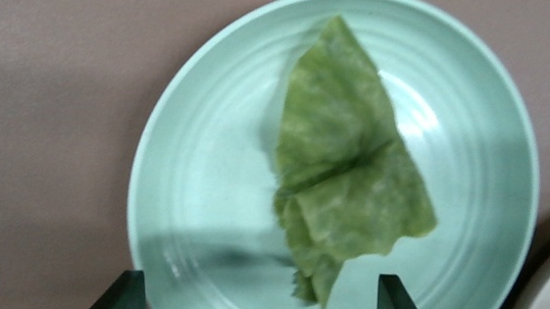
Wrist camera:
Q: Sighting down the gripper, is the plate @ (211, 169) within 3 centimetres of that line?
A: nope
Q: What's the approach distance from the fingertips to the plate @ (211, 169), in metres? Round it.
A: roughly 0.03 metres
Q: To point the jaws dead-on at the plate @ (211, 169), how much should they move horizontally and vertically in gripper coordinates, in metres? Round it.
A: left: 0.03 metres / up: 0.05 metres
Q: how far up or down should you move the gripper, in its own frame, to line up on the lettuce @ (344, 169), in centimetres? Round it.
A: up: 5 centimetres
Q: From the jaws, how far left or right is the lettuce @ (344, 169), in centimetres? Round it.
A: right: 4 centimetres
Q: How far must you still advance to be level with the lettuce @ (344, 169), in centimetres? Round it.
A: roughly 3 centimetres
